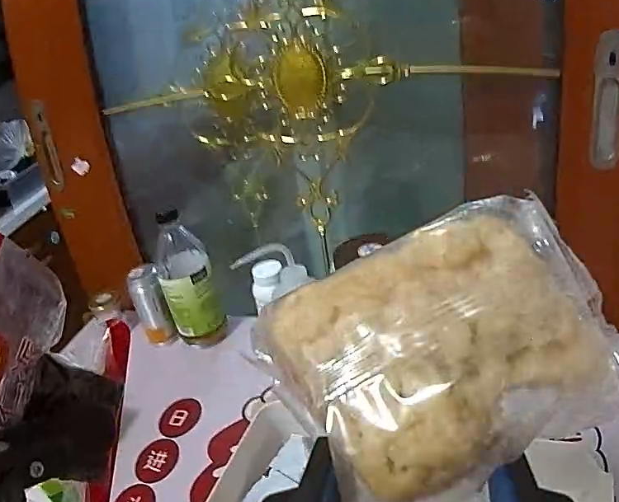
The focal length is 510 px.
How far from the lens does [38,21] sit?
620 millimetres

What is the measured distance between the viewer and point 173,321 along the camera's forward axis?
0.711m

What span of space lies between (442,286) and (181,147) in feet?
2.078

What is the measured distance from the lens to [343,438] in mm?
104

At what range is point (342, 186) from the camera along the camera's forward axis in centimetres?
63.6

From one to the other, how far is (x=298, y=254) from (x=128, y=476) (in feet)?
1.225

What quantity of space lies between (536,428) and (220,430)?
512 millimetres

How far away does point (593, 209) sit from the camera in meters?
0.527

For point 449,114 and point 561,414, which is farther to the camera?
point 449,114

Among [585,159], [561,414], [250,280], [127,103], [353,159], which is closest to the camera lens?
[561,414]

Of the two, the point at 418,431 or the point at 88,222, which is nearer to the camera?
the point at 418,431

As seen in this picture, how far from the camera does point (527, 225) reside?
10.8cm

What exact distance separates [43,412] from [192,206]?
60.8 cm

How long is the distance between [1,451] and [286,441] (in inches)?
14.95

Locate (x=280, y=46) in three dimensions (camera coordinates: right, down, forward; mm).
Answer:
(-43, -242, 565)

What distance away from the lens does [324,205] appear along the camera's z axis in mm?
652

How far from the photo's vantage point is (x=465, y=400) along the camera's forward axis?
95 mm

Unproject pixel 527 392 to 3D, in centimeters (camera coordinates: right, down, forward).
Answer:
(4.4, 2.9, 9.3)

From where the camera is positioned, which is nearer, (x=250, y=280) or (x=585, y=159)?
(x=585, y=159)

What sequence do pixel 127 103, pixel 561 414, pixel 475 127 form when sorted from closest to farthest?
pixel 561 414 → pixel 475 127 → pixel 127 103

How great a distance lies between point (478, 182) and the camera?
586 mm

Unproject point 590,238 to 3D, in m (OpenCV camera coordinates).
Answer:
(0.336, -0.023, 0.543)

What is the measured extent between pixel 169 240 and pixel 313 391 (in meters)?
0.558
